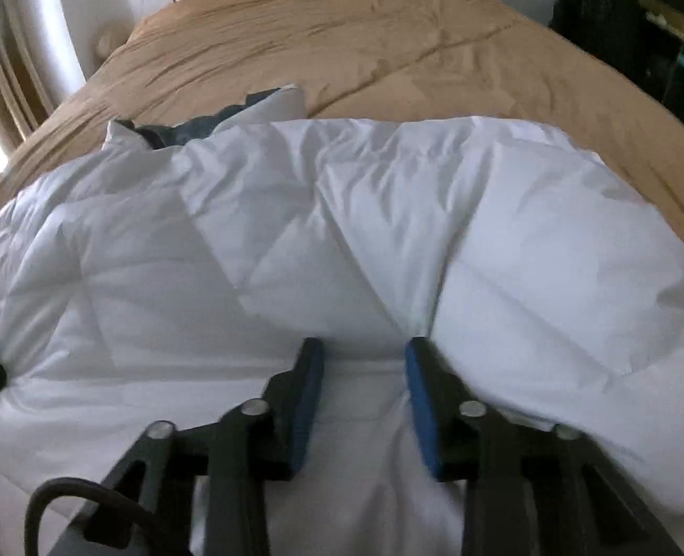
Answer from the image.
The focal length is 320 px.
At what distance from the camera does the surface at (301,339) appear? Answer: 12.4 cm
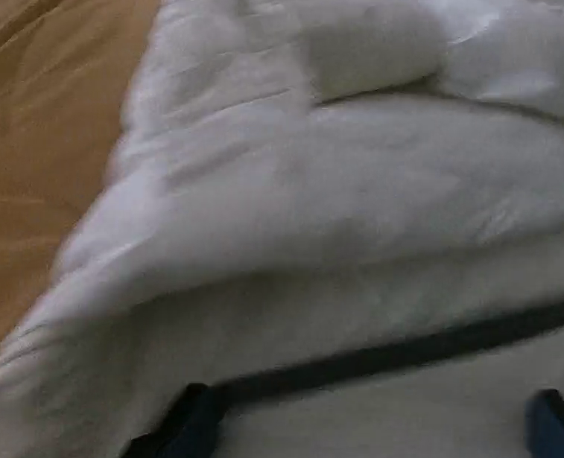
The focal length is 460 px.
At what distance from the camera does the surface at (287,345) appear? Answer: 10.8 cm
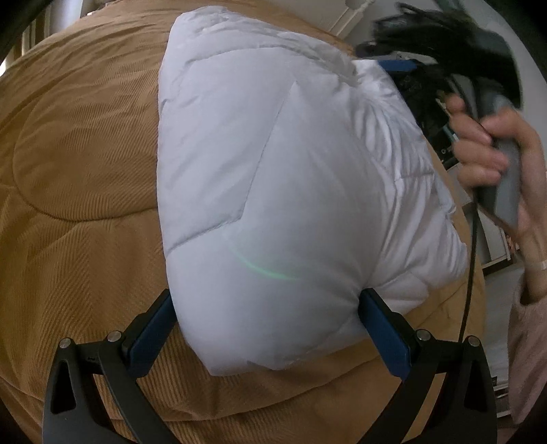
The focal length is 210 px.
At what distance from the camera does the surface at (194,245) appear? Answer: 8.2 cm
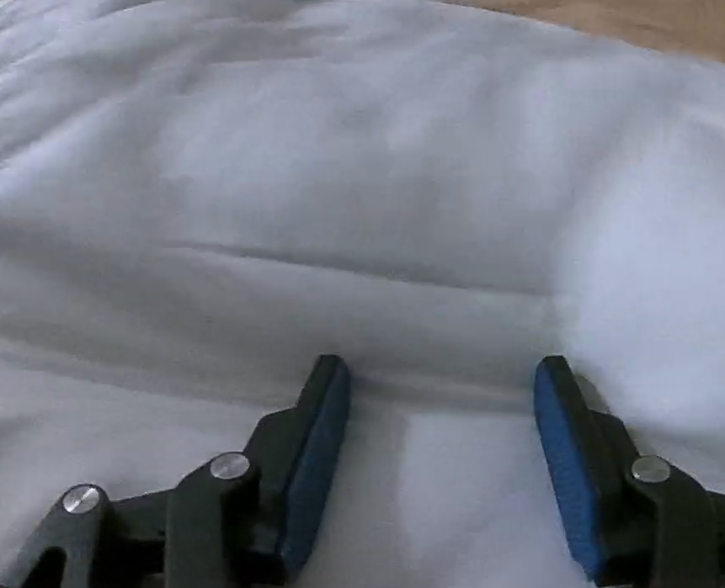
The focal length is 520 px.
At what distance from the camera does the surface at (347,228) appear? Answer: 13.2 cm
